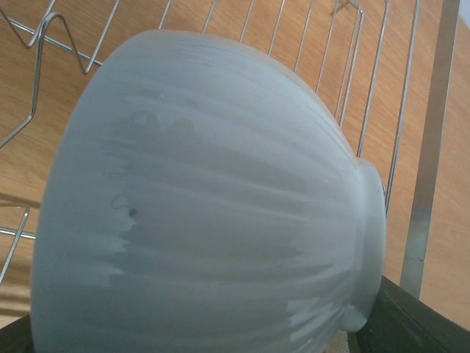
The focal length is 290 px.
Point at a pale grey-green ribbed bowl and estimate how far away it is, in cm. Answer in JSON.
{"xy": [214, 207], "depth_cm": 6.2}
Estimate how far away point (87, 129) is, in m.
0.063
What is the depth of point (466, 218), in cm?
47.4
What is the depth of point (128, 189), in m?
0.060
